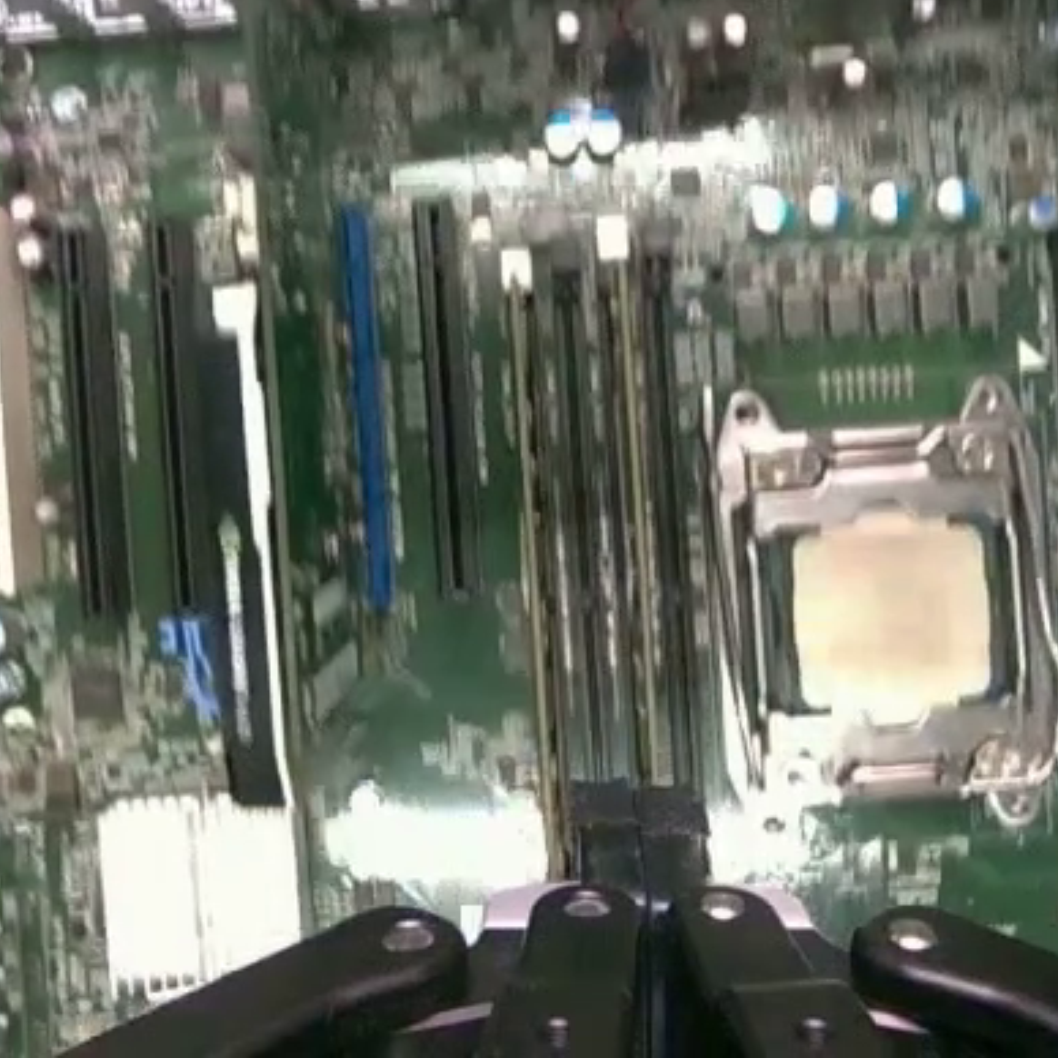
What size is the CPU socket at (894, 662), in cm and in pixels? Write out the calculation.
True size ~ 8.4 cm
Edges: (882, 427), (902, 794)
Apparent size = sqrt((902 - 882)**2 + (794 - 427)**2) = 368 px
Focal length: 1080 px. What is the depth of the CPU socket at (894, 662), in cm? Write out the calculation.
Depth = focal length * true size / apparent size = 1080 * 8.4 / 368 = 24.7 cm
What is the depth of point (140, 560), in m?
0.250
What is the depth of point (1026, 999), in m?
0.098
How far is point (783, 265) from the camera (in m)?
0.247
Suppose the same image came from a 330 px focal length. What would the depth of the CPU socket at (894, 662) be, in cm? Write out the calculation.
Depth = focal length * true size / apparent size = 330 * 8.4 / 368 = 7.5 cm
